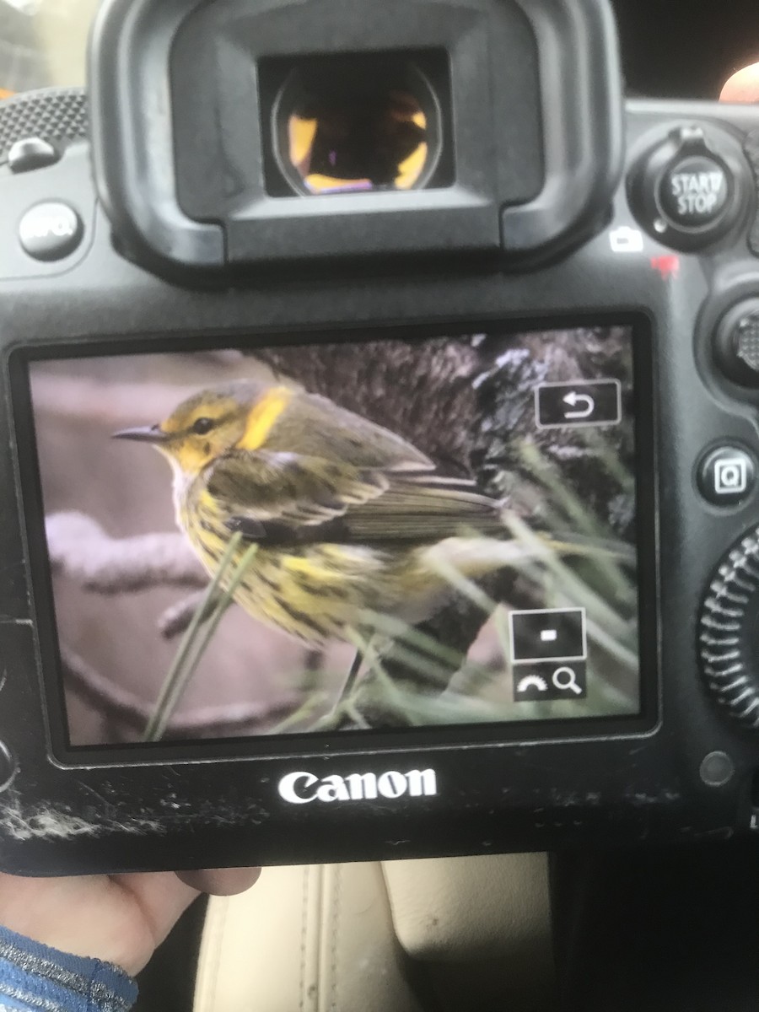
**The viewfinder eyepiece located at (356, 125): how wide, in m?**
About 0.020m.

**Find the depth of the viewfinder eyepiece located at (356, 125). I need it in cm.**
About 17.2cm.

